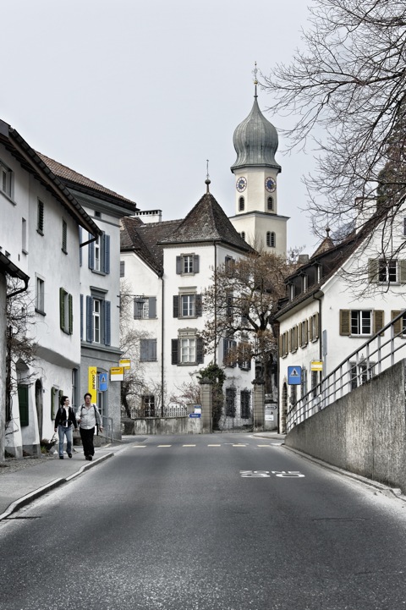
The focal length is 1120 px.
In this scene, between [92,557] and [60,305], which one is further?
[60,305]

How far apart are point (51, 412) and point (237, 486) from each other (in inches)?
718

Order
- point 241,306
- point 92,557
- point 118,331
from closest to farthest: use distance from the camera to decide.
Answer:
point 92,557
point 118,331
point 241,306

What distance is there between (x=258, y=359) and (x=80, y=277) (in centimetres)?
3140

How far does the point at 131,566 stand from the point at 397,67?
33.2 ft

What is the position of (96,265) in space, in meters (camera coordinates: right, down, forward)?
(-4.81, -1.79, 50.41)

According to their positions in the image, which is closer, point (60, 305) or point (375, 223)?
point (375, 223)

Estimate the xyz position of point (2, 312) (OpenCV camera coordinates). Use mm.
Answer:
(-4425, 168, 24719)

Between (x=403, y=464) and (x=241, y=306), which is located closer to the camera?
(x=403, y=464)

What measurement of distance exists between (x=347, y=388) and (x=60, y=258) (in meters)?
14.1

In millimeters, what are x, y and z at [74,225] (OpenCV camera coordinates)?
(-4664, -2894, 40844)

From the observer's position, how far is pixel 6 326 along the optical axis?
25641 mm

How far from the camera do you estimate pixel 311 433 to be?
29891 millimetres

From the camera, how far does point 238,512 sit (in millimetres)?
14062

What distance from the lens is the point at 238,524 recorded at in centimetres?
1265

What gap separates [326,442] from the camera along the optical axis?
26484 millimetres

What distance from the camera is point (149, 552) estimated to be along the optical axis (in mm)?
10531

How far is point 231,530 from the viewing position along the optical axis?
39.7ft

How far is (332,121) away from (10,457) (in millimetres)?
14139

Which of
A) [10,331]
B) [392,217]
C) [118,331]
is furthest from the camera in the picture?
[118,331]

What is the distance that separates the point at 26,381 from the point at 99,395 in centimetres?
1938

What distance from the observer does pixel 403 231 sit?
72.0ft

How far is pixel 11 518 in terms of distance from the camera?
13.9 metres
